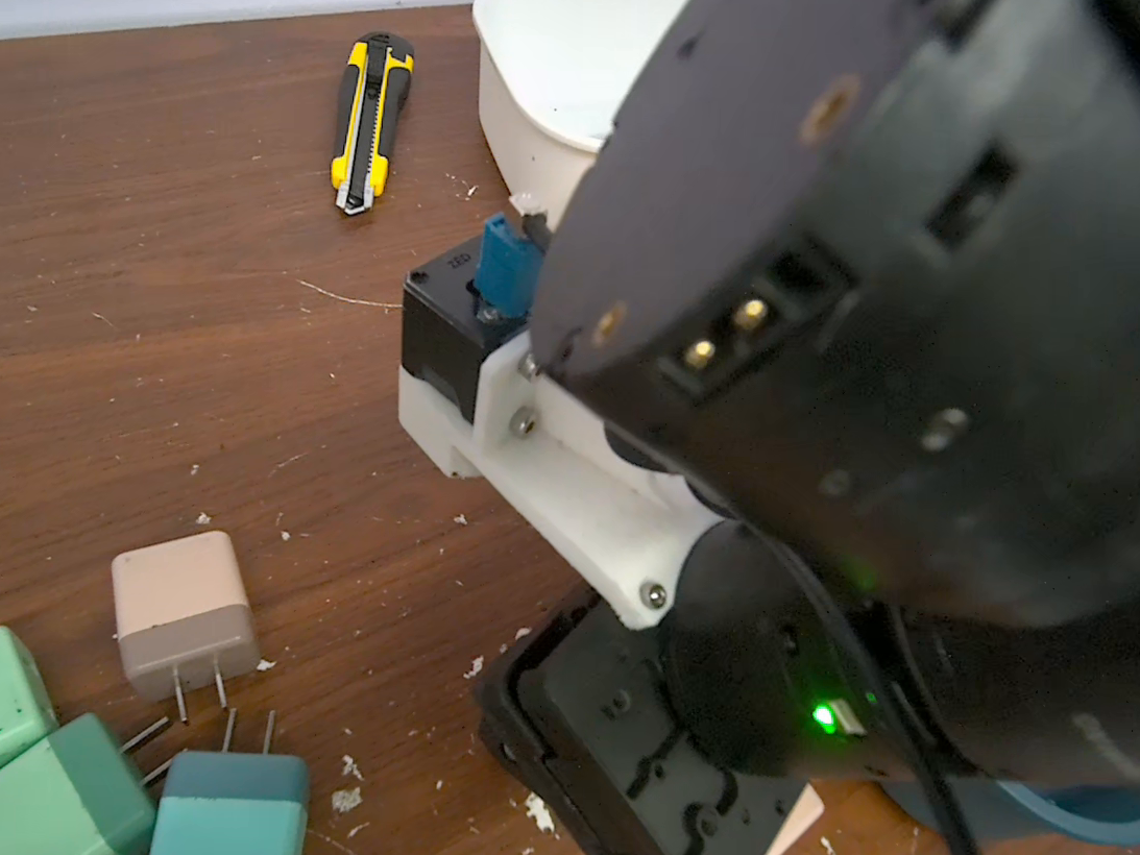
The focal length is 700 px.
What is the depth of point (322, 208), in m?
0.391
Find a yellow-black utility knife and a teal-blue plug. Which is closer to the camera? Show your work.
Yellow-black utility knife: pixel (373, 91), depth ≈ 43.1 cm
Teal-blue plug: pixel (235, 799), depth ≈ 21.3 cm
Comparison: 21.3 < 43.1
Answer: teal-blue plug
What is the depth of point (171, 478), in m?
0.292
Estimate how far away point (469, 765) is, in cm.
25.6
